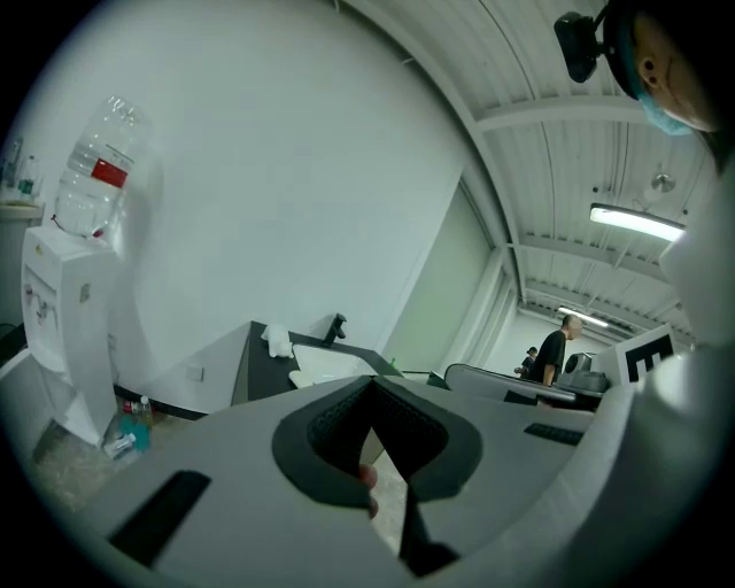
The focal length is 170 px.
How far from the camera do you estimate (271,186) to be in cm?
59.6

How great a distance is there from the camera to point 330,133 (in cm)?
64.0

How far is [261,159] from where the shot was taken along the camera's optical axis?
21.07 inches

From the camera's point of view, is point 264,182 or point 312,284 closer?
point 264,182

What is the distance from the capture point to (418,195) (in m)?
1.03

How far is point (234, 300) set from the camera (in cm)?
63.5

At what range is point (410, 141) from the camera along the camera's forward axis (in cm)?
87.9

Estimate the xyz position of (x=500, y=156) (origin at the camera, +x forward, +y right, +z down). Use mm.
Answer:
(1183, 1276, -1327)

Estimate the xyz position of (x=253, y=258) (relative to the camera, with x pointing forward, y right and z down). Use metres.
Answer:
(0.640, -0.483, -0.141)

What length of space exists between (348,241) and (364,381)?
82.9 centimetres

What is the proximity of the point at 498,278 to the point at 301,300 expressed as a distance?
350.0 cm

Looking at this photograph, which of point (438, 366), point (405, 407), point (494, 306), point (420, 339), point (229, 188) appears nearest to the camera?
point (405, 407)

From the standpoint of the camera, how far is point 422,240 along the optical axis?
3.780 feet

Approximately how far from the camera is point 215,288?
57.8 centimetres

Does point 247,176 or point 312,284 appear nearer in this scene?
point 247,176

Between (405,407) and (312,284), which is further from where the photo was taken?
(312,284)

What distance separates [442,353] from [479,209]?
6.354 feet

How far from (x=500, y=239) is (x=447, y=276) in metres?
1.30

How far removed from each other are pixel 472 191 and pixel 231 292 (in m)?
2.22

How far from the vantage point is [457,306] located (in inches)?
82.70

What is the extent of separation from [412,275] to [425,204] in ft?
1.63

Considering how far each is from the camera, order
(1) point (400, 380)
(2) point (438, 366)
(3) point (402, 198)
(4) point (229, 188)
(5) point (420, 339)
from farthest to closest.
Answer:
(2) point (438, 366) > (5) point (420, 339) > (3) point (402, 198) > (4) point (229, 188) > (1) point (400, 380)

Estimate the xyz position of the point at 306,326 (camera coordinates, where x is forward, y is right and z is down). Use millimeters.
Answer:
(852, -323, 175)
